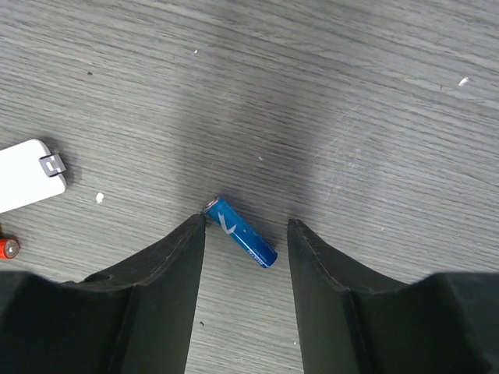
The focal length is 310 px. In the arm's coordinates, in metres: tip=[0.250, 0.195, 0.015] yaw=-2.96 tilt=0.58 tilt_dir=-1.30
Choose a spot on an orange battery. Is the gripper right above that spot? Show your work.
Orange battery: at (9, 245)
Spot straight below the gripper: (244, 223)
Error right in the picture ≈ -0.120 m
Error up in the picture ≈ -0.013 m
Picture right, in the arm's axes = (cos(yaw), sin(yaw)) = (cos(-2.96), sin(-2.96)) = (-0.984, -0.181)
Picture up, in the arm's axes = (-sin(yaw), cos(yaw)) = (0.181, -0.984)
Move = error right × picture right + error up × picture up = -0.120 × (-0.984, -0.181) + (-0.013) × (0.181, -0.984) = (0.116, 0.035) m
Goal = tip + move = (0.250, 0.195) + (0.116, 0.035) = (0.366, 0.230) m
Distance to move = √(0.116² + 0.035²) = 0.121 m
Lined up (within 0.02 m)? 0.121 ≥ 0.02, so no
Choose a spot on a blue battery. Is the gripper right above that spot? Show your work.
Blue battery: at (219, 209)
Spot straight below the gripper: (244, 223)
Error right in the picture ≈ -0.012 m
Error up in the picture ≈ 0.009 m
Picture right, in the arm's axes = (cos(yaw), sin(yaw)) = (cos(-2.96), sin(-2.96)) = (-0.984, -0.181)
Picture up, in the arm's axes = (-sin(yaw), cos(yaw)) = (0.181, -0.984)
Move = error right × picture right + error up × picture up = -0.012 × (-0.984, -0.181) + 0.009 × (0.181, -0.984) = (0.013, -0.007) m
Goal = tip + move = (0.250, 0.195) + (0.013, -0.007) = (0.263, 0.188) m
Distance to move = √(0.013² + (-0.007)²) = 0.015 m
Lined up (within 0.02 m)? 0.015 < 0.02, so yes
